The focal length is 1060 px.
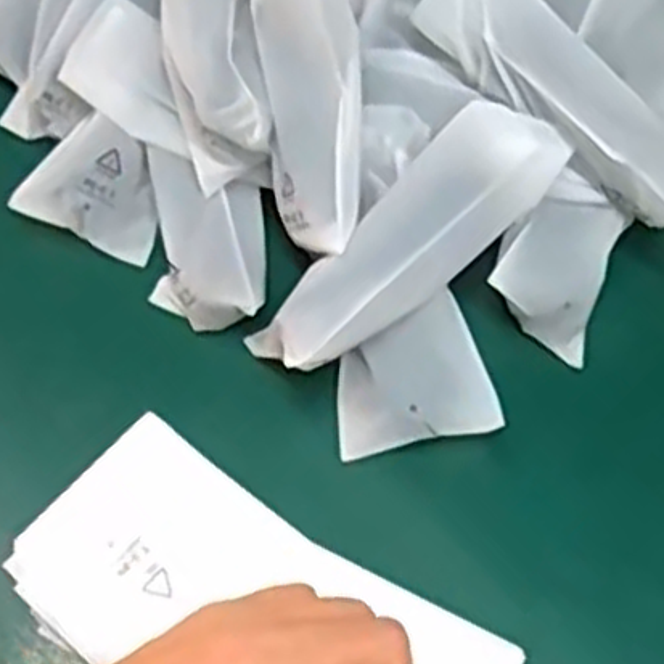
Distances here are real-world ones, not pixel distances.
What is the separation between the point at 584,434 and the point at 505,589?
7.2 centimetres

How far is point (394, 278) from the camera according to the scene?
0.41 metres

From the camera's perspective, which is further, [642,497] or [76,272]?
[76,272]

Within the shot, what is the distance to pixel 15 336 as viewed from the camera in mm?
449

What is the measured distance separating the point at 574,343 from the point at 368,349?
0.09 meters

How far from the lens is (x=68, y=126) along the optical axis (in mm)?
474

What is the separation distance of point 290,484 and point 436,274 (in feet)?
0.34

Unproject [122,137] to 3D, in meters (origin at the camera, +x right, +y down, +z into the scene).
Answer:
(-0.092, -0.085, 0.462)

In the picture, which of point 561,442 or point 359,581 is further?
point 561,442

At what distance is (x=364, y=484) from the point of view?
1.400 ft

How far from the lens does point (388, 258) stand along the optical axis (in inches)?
16.55

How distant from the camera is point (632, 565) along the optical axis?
0.41 metres

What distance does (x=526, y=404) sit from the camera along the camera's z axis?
0.44 metres

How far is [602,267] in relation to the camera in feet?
1.47

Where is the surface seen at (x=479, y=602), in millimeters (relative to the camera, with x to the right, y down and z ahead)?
(57, 103, 408)

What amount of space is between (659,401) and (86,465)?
234 mm

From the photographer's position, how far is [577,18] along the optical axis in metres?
0.47

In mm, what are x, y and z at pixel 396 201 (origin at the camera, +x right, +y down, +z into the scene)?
(26, -53, 433)

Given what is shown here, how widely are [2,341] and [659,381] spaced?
0.909 ft

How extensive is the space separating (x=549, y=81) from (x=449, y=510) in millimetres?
182
